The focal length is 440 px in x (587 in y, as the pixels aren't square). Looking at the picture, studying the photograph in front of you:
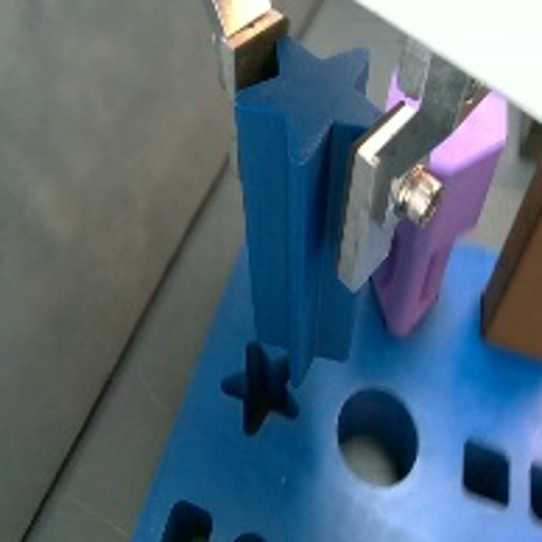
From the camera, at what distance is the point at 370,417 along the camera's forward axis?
265 millimetres

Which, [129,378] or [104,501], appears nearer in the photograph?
[104,501]

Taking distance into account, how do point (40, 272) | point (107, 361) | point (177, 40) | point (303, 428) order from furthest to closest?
point (177, 40), point (107, 361), point (40, 272), point (303, 428)

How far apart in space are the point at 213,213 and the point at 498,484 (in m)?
0.27

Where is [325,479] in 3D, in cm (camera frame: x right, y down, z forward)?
(2.8, 8.1, 22.3)

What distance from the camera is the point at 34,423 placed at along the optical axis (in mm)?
272

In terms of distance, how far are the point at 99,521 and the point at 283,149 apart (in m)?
0.23

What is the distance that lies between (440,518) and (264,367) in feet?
0.38

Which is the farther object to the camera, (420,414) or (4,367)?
(4,367)

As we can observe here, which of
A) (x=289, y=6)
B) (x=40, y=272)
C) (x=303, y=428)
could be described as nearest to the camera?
(x=303, y=428)

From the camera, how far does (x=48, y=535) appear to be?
0.26 m

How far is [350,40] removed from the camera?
0.51 meters

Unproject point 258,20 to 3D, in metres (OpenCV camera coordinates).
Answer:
(-0.004, -0.059, 0.139)

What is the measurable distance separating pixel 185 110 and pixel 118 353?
0.17m

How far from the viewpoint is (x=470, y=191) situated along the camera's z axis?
197 millimetres

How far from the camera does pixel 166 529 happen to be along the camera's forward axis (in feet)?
0.71

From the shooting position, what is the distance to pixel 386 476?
0.862ft

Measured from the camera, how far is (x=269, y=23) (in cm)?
14.0

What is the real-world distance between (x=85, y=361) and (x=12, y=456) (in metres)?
0.06

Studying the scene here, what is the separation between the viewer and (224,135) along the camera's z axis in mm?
417

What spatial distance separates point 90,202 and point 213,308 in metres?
0.11

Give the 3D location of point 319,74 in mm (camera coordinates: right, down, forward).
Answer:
(16, -47, 140)

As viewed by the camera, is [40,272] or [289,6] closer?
[40,272]
